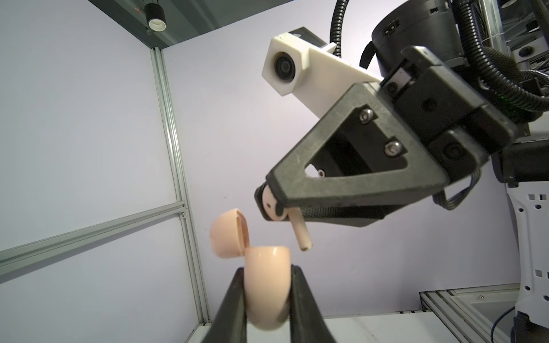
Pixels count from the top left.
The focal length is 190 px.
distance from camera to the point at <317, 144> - 3.7 inches
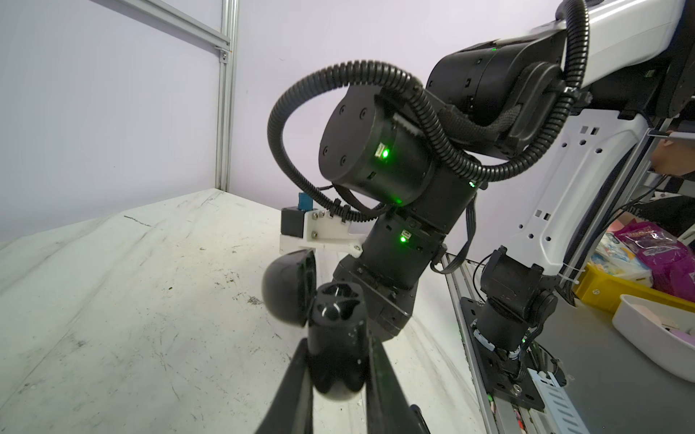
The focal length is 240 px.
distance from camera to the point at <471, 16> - 21.6 inches
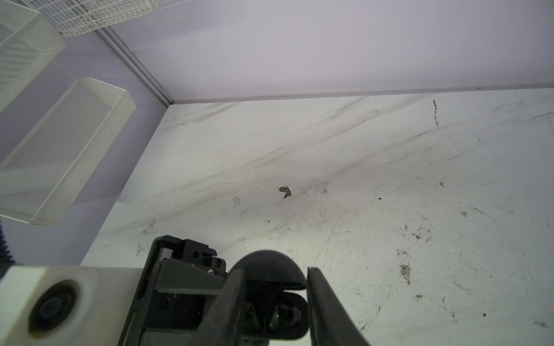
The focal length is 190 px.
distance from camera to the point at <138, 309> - 5.3 inches
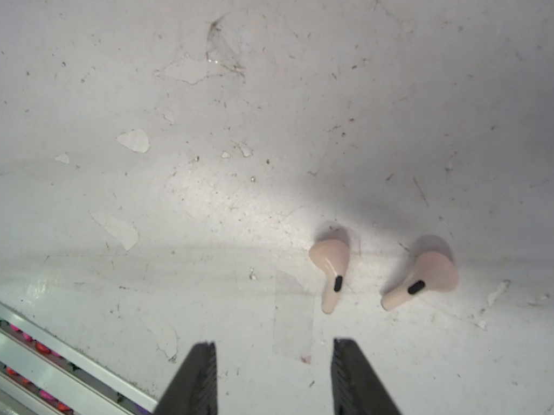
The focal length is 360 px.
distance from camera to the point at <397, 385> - 6.9 inches
